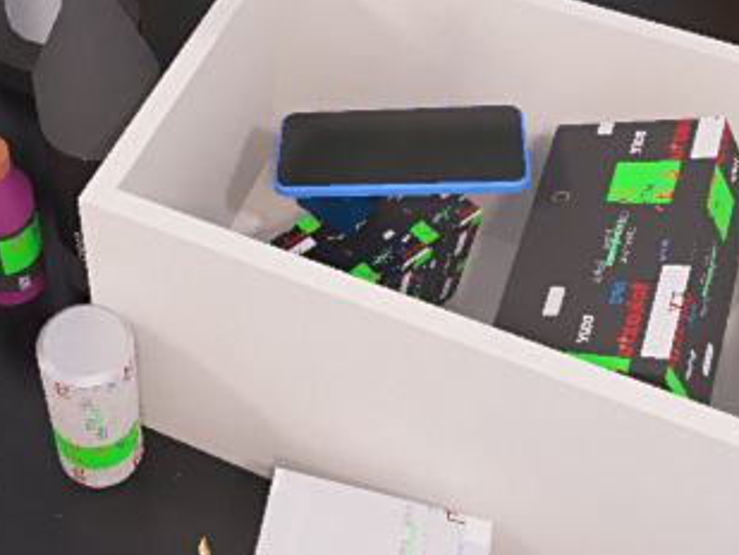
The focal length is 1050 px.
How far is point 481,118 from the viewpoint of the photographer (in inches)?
25.33

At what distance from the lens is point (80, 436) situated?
1.957 feet

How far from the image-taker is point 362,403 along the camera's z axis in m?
0.564

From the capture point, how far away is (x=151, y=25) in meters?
0.904

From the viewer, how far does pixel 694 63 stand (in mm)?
635

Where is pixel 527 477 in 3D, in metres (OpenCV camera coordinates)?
(0.078, 0.100, 0.562)

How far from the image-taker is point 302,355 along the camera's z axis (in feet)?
1.798

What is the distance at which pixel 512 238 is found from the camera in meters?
0.804

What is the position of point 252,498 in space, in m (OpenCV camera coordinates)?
(-0.074, 0.138, 0.667)

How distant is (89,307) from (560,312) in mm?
256

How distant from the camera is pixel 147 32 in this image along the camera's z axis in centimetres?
89.8

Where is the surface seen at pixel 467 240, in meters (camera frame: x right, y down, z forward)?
(0.063, -0.025, 0.711)

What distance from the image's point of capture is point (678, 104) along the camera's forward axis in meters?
0.662
